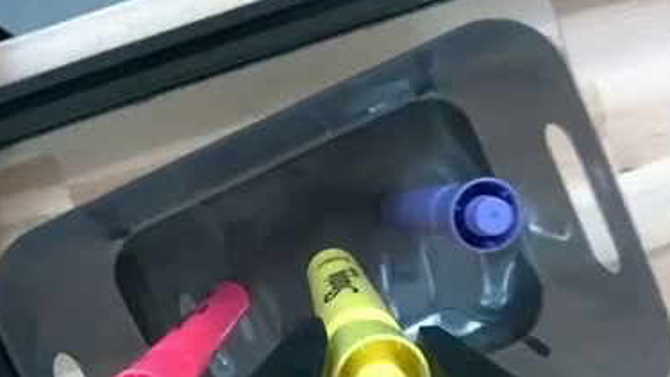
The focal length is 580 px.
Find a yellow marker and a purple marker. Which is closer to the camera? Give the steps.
Yellow marker: at (377, 365), depth: about 9.0 cm
Purple marker: at (469, 209), depth: about 14.3 cm
Comparison: 9.0 < 14.3
Answer: yellow marker
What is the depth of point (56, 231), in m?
0.18
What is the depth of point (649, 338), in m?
0.19
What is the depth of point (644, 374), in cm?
19.2
